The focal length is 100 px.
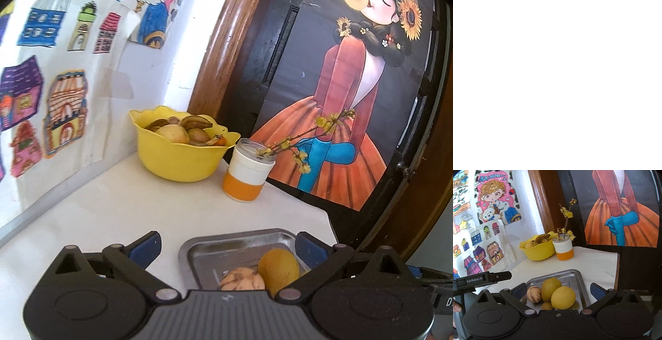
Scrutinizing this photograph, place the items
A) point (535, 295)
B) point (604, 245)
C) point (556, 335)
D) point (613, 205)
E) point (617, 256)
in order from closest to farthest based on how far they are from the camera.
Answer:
point (556, 335) → point (535, 295) → point (617, 256) → point (613, 205) → point (604, 245)

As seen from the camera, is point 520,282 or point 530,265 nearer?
point 520,282

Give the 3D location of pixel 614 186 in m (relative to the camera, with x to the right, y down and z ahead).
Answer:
(0.338, -0.446, 0.385)

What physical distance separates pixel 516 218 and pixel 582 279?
0.457 meters

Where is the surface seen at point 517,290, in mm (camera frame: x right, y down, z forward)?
(-44, 32, 94)

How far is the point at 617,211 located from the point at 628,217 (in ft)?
0.267

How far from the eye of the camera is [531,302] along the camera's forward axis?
26.1 cm

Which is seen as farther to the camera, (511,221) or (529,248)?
(511,221)

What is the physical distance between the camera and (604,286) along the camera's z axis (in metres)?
0.245

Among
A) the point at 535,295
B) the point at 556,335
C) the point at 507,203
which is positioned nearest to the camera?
the point at 556,335

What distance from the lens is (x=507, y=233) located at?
43.9cm

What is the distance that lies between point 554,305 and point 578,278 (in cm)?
11.3

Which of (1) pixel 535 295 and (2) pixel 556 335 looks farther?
(1) pixel 535 295

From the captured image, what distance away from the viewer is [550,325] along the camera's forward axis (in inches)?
1.80

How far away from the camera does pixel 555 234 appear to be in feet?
1.623

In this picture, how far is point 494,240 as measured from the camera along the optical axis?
381 millimetres

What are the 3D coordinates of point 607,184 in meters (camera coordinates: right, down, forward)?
(0.298, -0.460, 0.400)

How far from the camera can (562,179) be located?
50.7cm

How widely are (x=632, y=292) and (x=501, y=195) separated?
0.586 meters

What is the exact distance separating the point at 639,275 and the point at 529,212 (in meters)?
0.958

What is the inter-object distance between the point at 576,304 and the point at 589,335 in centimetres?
19.9

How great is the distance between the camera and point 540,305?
0.805 ft

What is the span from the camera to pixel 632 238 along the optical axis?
50.7 cm
